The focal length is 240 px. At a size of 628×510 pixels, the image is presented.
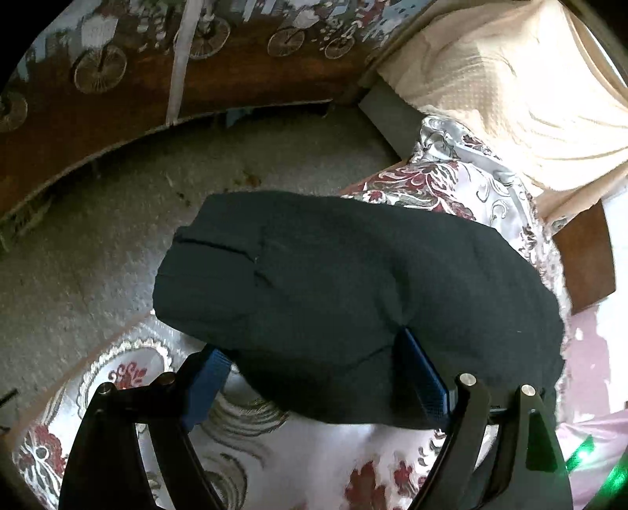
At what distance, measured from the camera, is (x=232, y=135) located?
70.6 cm

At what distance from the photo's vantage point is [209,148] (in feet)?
2.163

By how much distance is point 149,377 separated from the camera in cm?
9.3

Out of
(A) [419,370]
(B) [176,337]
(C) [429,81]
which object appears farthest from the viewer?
(C) [429,81]

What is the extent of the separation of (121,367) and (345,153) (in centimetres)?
98.4

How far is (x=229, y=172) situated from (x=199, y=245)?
0.654 metres

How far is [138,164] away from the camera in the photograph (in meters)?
0.539

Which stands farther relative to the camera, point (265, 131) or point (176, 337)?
point (265, 131)

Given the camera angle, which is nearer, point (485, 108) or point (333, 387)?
point (333, 387)

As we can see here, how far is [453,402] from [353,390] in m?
0.052

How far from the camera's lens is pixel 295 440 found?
0.344ft

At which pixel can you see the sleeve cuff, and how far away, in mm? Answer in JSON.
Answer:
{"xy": [212, 251], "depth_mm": 113}

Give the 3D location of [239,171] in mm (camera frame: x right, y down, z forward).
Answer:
(-237, -287, 686)

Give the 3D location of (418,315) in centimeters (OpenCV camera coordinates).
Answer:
(6.0, 3.0, 12.8)

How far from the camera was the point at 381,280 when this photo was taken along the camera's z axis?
0.425 feet

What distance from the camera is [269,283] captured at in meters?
0.113

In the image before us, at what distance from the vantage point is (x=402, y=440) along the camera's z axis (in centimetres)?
11.6
